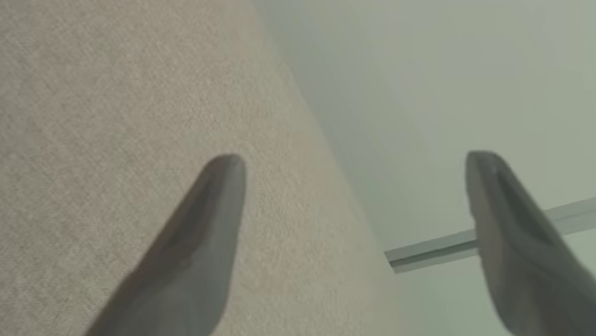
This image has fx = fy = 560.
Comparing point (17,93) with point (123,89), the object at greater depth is point (123,89).
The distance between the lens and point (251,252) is 30.0 cm.
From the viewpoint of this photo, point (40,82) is 20.2 cm away.
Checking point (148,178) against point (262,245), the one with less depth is point (148,178).
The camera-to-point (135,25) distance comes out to 26.0 cm.
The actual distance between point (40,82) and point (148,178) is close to 5.8 cm.
